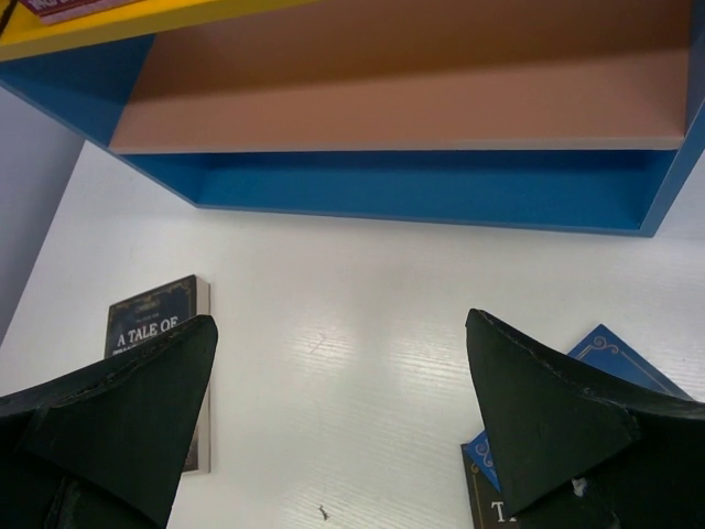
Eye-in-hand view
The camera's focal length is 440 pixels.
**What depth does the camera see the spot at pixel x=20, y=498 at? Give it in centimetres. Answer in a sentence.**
The spot at pixel x=20, y=498 has a depth from the camera of 6.4 centimetres.

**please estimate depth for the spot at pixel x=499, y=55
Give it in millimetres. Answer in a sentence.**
The spot at pixel x=499, y=55 sits 295 millimetres from the camera.

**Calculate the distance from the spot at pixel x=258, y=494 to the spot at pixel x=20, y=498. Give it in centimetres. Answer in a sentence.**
As the crow flies, the spot at pixel x=258, y=494 to the spot at pixel x=20, y=498 is 39.6 centimetres.

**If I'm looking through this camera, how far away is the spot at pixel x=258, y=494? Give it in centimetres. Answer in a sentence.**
In this image, the depth of the spot at pixel x=258, y=494 is roughly 41.2 centimetres.

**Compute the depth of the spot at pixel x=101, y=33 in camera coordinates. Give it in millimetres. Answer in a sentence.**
In camera coordinates, the spot at pixel x=101, y=33 has a depth of 263 millimetres.

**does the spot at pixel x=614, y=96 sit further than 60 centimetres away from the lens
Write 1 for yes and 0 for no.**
0

